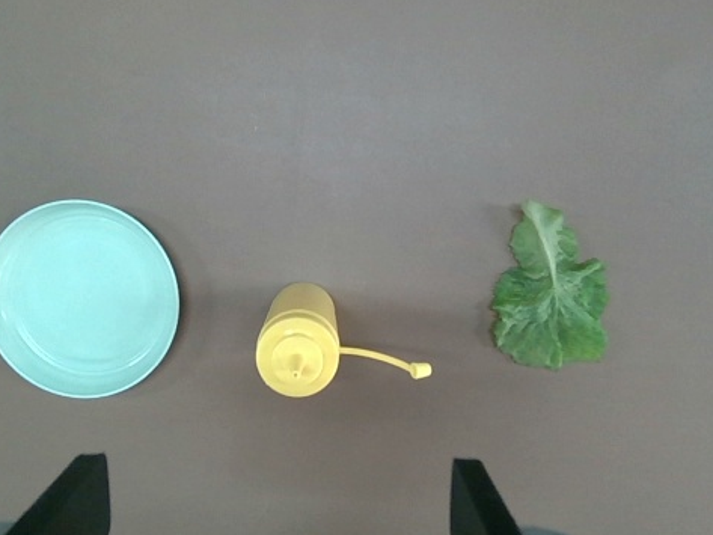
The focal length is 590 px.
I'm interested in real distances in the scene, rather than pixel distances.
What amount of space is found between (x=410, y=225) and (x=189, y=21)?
0.294 meters

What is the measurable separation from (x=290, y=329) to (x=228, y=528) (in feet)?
1.033

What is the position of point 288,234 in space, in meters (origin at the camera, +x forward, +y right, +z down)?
(0.582, -0.068, -0.033)

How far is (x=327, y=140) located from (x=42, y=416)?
41.6 centimetres

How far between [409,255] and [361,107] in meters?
0.153

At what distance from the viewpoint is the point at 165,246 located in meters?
0.580

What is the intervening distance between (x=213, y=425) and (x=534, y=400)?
334 mm

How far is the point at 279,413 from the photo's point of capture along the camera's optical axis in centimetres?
60.5

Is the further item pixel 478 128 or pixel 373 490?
pixel 373 490

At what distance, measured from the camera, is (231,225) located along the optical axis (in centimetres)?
57.9

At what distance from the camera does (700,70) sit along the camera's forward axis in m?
0.575

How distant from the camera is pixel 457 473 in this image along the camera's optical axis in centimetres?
14.4

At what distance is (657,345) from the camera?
60.9 centimetres

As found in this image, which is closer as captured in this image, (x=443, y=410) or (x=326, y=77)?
(x=326, y=77)

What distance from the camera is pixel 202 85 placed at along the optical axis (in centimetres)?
56.1

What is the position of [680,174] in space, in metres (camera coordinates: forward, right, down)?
(0.587, 0.319, -0.092)

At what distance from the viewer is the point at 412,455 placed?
61.5cm

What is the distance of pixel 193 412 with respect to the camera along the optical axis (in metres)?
0.603

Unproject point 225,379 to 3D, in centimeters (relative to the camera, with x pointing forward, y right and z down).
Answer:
(59.9, -13.6, 11.5)

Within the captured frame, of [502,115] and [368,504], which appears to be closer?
[502,115]

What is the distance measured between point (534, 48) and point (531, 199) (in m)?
0.145
